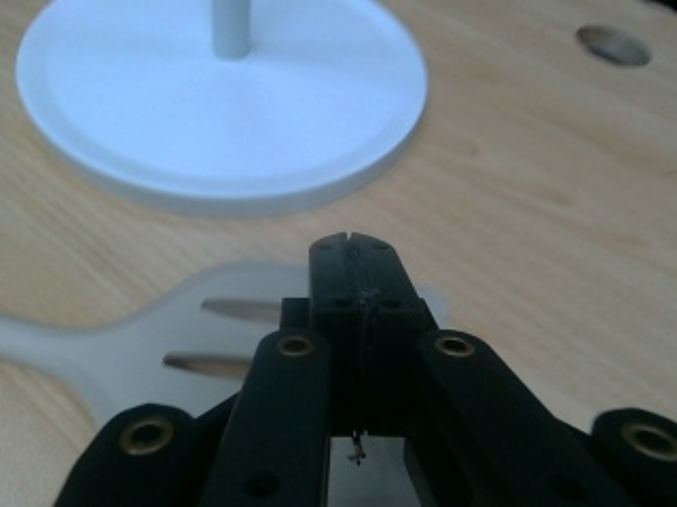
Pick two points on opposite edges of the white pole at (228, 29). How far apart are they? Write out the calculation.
True size: about 1.7 cm
Opposite edges: (214, 29), (248, 29)
Size in pixels = 248 - 214 = 34 px
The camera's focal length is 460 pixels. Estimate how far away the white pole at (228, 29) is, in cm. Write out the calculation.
Depth = focal length * true size / size in pixels = 460 * 1.7 / 34 = 23.0 cm
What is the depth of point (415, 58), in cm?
25.9
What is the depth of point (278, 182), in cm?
19.6
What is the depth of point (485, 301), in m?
0.18
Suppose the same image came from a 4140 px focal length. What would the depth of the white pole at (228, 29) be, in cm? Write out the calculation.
Depth = focal length * true size / size in pixels = 4140 * 1.7 / 34 = 207.0 cm
